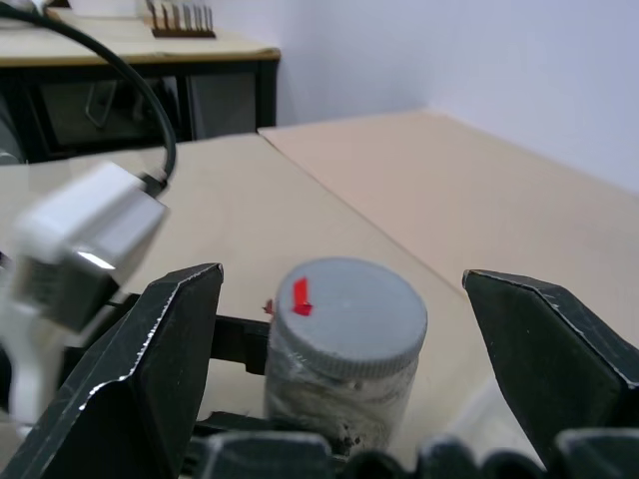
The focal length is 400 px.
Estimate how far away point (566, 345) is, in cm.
6.6
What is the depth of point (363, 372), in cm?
12.4
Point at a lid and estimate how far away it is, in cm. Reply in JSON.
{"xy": [350, 303], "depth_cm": 14.1}
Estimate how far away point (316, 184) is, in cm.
51.3
